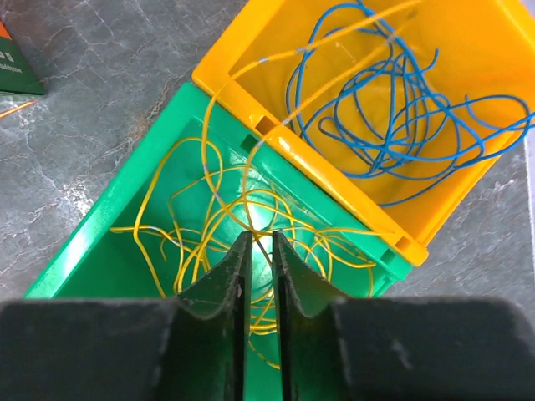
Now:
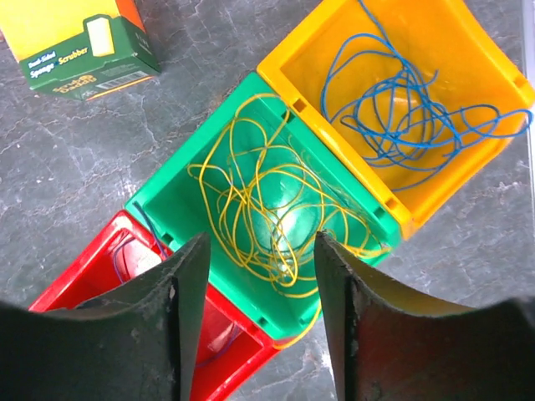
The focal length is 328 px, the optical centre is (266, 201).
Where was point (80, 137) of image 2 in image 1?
out of view
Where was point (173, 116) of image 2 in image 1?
[78, 153]
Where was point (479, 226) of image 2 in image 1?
[475, 234]
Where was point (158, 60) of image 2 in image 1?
[39, 76]
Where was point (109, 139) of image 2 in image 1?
out of view
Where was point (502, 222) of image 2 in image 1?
[499, 226]
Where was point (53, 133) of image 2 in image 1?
out of view
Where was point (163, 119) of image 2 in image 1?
[64, 159]
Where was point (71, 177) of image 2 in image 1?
out of view
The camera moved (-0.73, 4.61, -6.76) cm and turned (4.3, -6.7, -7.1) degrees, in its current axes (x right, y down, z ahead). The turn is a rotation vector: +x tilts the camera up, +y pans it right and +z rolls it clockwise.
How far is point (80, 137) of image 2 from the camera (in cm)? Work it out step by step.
Same point in image 1: out of view, so can't triangulate
Depth by eye ~ 27.5 cm
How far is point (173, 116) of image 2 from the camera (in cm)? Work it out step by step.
Same point in image 1: (78, 153)
Lens distortion: small
With the camera's turn undone = (78, 153) rotated by (-4.3, 6.7, 7.1) degrees = (133, 161)
Disparity in y = 161 - 116 = 45 px
Pixels from centre = 161 - 201 = -40 px
Depth = (focal length * move down - pixels from centre * move ahead) / disparity = (328 * 4.61 - (-40) * (-6.76)) / 45 = (1512.08 - 270.4) / 45 = 1241.68 / 45 = 27.6 cm
